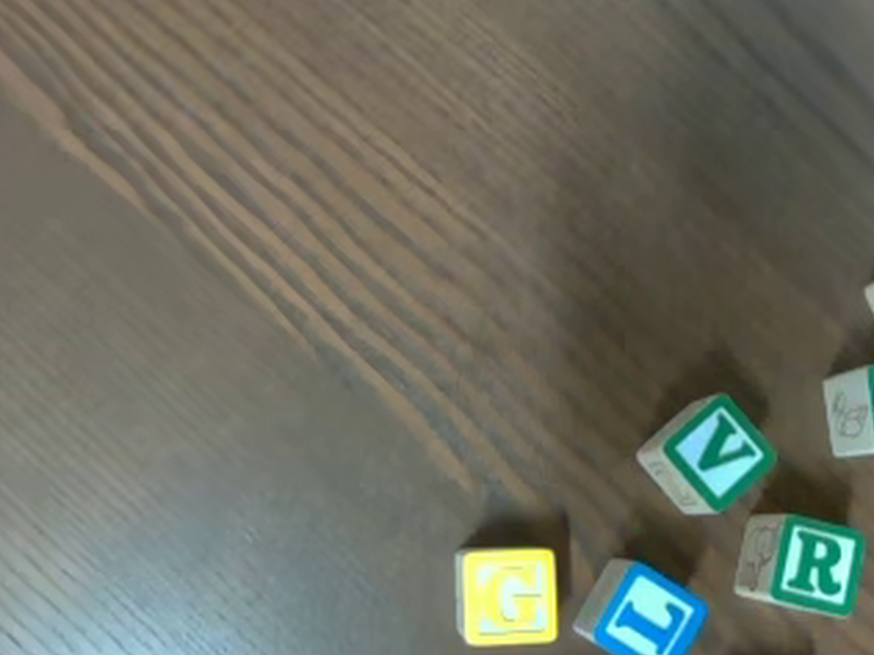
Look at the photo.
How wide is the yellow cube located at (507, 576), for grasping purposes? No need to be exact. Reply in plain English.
The physical width of the yellow cube located at (507, 576) comes out to 3 centimetres.
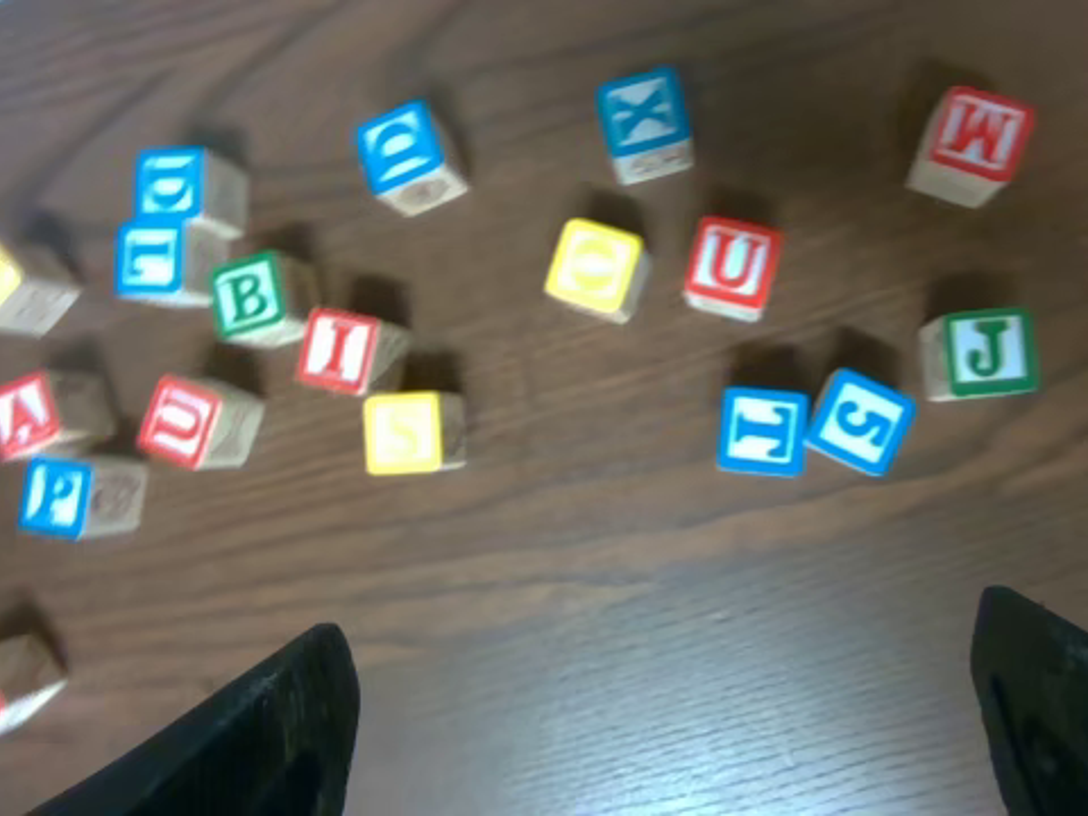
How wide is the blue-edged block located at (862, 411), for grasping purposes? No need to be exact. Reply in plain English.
The physical width of the blue-edged block located at (862, 411) comes out to 3 centimetres.
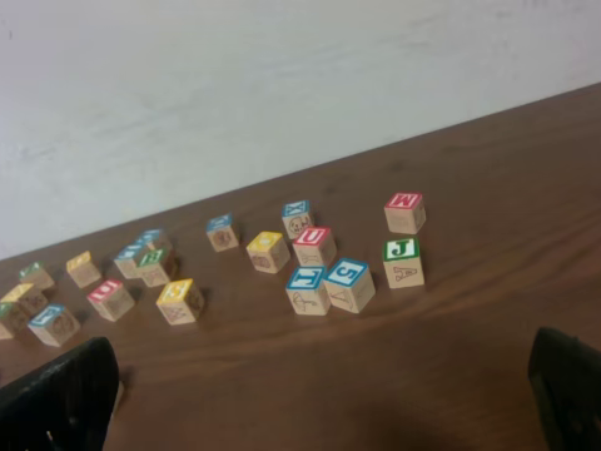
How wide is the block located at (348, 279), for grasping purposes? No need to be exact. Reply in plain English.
The physical width of the block located at (348, 279) comes out to 4 centimetres.
